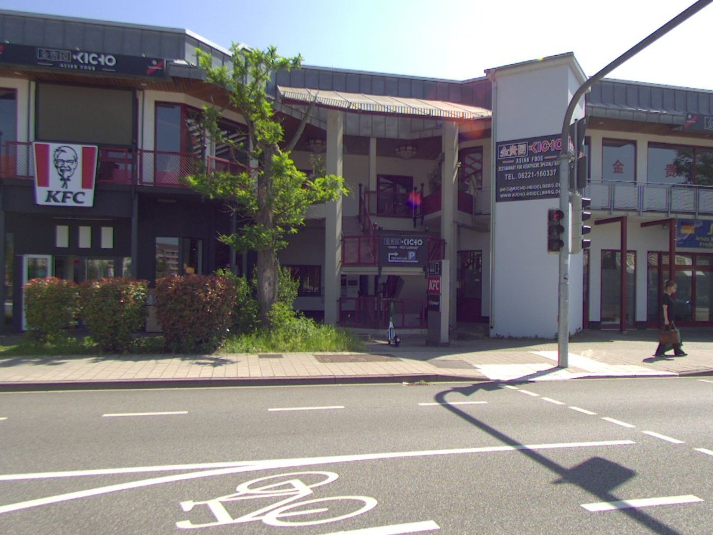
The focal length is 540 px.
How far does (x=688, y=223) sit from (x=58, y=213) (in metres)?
19.8

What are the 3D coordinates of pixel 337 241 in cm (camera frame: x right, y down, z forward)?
(-59, -79, 1728)

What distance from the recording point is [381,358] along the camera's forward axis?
1067 cm

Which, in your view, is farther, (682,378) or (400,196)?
(400,196)

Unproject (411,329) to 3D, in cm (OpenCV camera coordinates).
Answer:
(169, 182, 1648)

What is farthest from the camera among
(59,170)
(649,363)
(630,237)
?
(630,237)

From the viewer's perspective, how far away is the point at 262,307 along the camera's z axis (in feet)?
41.4

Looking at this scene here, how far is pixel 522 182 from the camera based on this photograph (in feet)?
51.7

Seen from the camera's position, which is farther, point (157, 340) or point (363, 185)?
point (363, 185)

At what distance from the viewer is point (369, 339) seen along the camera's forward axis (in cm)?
1487

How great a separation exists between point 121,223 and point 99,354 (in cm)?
658

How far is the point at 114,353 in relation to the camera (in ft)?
35.2

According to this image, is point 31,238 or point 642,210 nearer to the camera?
point 31,238

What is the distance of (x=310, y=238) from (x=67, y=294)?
13419 millimetres

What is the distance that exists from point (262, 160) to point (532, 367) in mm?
7653

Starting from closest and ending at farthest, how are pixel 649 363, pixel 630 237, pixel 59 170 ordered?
pixel 649 363, pixel 59 170, pixel 630 237

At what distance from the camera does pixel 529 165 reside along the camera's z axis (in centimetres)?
1566

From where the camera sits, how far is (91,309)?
10.6 m

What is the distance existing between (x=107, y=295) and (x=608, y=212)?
49.9 ft

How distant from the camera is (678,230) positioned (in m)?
18.6

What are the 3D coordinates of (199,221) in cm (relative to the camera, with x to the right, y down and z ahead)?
(-490, -137, 1704)

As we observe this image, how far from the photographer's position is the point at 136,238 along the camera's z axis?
15.0 meters

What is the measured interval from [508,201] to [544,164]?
140 centimetres
